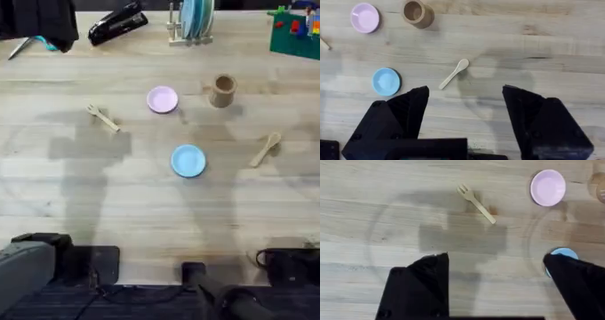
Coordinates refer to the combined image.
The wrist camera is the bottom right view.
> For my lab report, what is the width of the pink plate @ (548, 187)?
82 mm.
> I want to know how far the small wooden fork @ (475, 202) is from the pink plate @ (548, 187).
168 mm.
